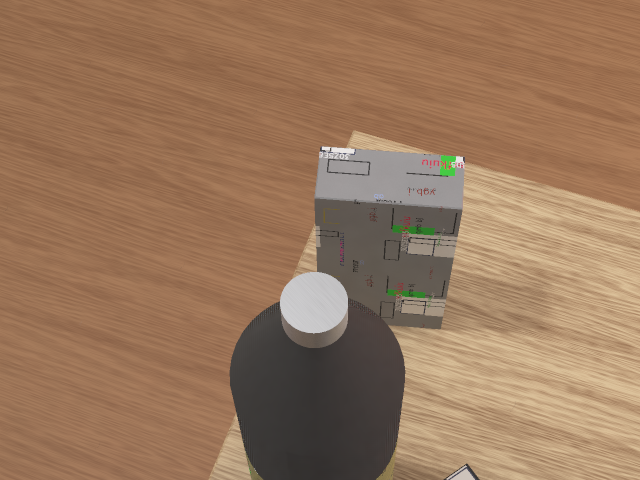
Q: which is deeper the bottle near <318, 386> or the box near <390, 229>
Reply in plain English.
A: The box is more distant.
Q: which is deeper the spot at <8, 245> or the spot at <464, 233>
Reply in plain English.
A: The spot at <8, 245> is more distant.
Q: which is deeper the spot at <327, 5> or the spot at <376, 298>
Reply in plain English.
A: The spot at <327, 5> is more distant.
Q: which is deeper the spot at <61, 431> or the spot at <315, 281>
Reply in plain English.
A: The spot at <61, 431> is more distant.
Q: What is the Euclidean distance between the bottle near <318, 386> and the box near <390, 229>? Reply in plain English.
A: 21.0 centimeters
